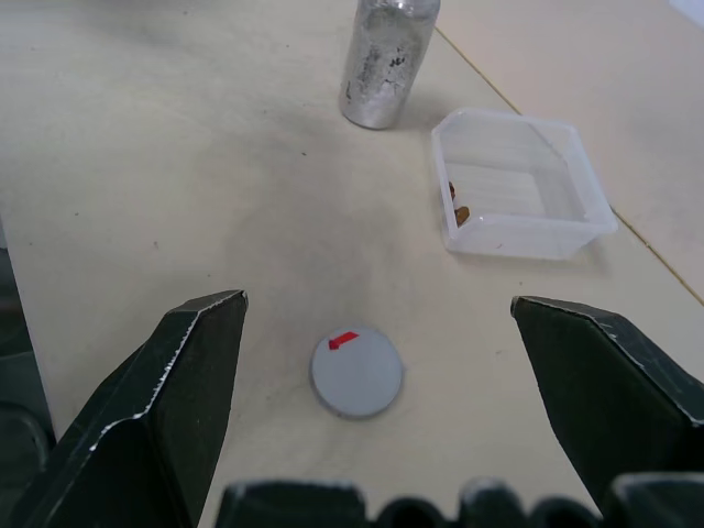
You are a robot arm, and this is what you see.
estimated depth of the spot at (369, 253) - 276 millimeters
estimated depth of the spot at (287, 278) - 260 millimeters
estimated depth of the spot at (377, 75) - 306 millimeters
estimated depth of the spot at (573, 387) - 80 millimeters
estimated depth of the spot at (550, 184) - 339 millimeters
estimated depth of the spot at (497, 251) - 292 millimeters
